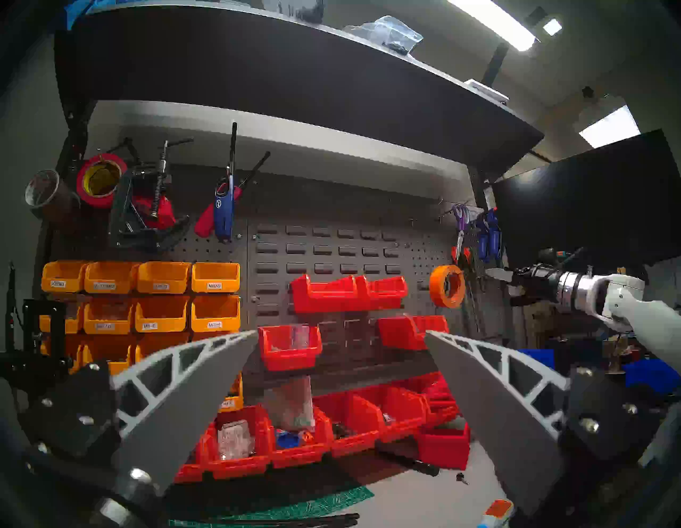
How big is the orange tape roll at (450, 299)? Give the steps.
Actual size ~ 11.2 cm
Edges: (445, 265), (448, 307)
Apparent size = sqrt((448 - 445)**2 + (307 - 265)**2) = 42 px
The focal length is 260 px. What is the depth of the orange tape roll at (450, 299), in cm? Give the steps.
Distance from the camera = focal length * actual size / apparent size = 260 * 11.2 / 42 = 69.3 cm
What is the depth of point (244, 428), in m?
0.450
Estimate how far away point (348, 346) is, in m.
0.663
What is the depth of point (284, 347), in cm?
56.4
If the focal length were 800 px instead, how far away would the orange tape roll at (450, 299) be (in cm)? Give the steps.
Distance from the camera = focal length * actual size / apparent size = 800 * 11.2 / 42 = 213.3 cm
